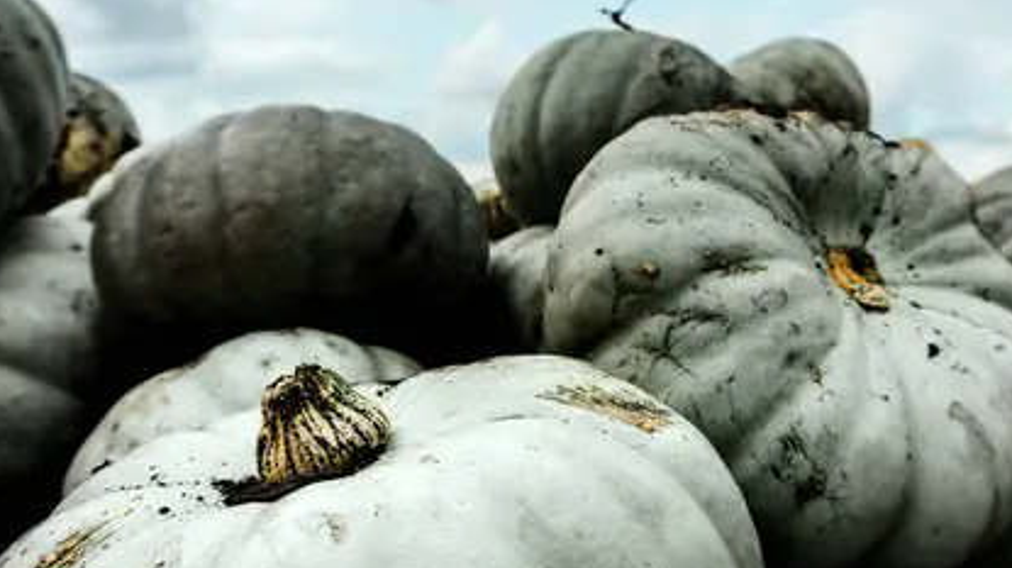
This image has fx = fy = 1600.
- the dark green pumpkin at pixel column 291, row 227 estimated length: 0.254 m
- the pumpkin stem at pixel column 310, row 435 estimated length: 0.081 m
- estimated width of the pumpkin stem at pixel column 310, row 435: 0.054 m
